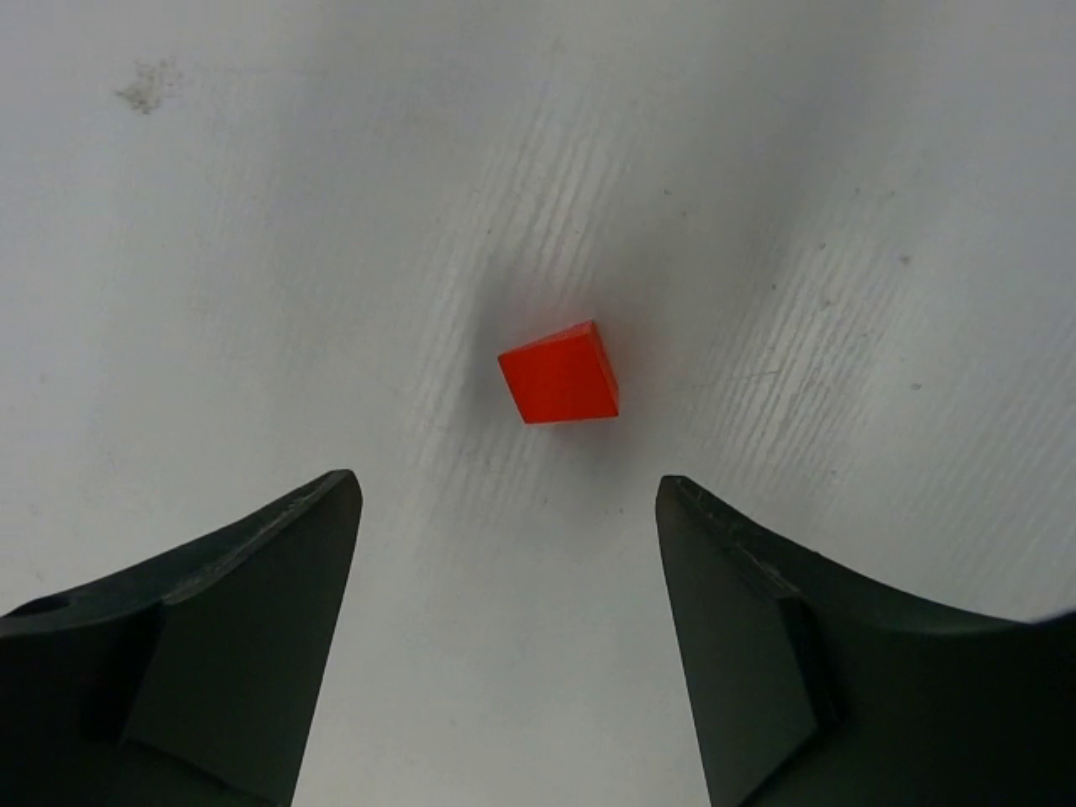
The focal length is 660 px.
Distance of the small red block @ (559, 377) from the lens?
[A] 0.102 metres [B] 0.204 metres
[B]
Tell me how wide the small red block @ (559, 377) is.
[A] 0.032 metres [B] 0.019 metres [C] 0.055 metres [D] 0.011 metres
[A]
